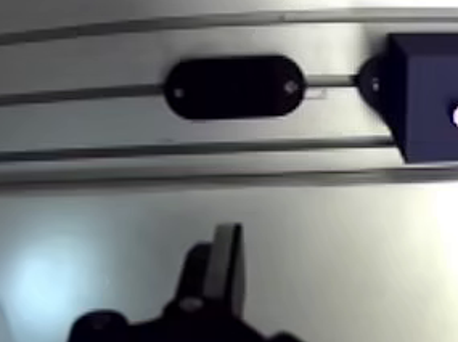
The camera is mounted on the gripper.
**Question:** Please work out how wide the black oval block is.
**Answer:** roughly 4.5 centimeters

**Question:** How far does the dark blue cube lie from the point of view of this shot?
**Answer:** roughly 39.1 centimeters

**Question:** So how long's the black oval block?
**Answer:** roughly 10.5 centimeters

**Question:** Let me know the depth of the slotted table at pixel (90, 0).
**Answer:** roughly 42.9 centimeters

